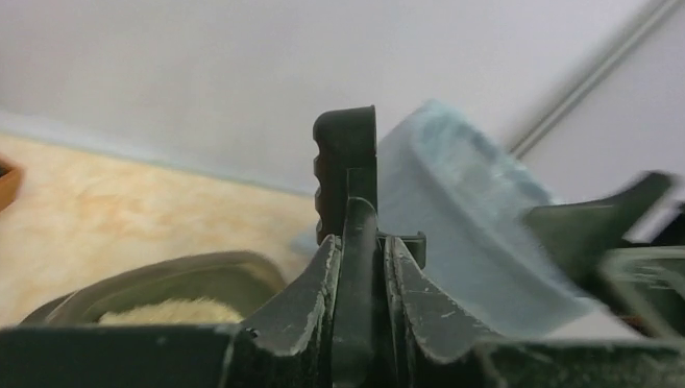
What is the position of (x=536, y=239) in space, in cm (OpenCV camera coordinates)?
(12.4, 2.9, 28.1)

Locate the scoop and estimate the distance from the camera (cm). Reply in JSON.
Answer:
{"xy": [345, 164], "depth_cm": 19.0}

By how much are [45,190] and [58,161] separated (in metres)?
0.053

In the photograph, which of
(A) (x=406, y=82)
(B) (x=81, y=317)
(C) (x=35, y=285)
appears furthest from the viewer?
(A) (x=406, y=82)

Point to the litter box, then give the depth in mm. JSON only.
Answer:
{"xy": [166, 275], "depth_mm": 399}

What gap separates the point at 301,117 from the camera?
28.56 inches

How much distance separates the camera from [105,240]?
0.518 meters

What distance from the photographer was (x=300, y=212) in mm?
764

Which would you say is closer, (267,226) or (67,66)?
(67,66)

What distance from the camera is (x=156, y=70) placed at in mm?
587

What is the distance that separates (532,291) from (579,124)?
0.618 metres

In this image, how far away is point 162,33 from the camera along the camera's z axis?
55.6cm

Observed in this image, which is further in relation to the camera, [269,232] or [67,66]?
[269,232]

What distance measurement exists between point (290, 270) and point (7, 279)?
325 mm

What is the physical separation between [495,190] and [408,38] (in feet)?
0.892

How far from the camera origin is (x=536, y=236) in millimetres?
280

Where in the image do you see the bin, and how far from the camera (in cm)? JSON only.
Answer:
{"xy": [468, 216], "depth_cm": 38.3}

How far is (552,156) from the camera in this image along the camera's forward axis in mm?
900

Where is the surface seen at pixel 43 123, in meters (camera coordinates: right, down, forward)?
(-0.378, -0.089, 0.583)

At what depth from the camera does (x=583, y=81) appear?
855mm
